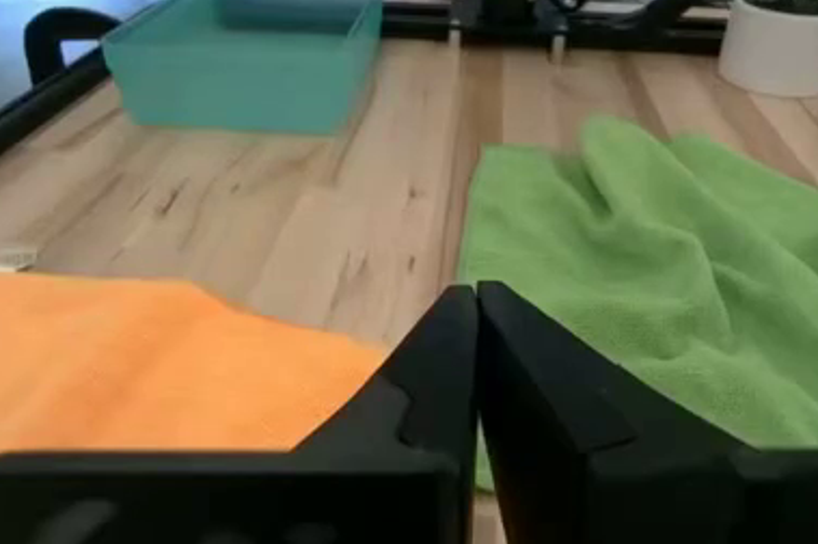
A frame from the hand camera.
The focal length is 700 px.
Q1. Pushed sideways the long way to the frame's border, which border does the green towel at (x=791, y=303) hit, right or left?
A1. Left.

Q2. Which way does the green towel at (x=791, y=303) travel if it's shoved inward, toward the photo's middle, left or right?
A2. Left.

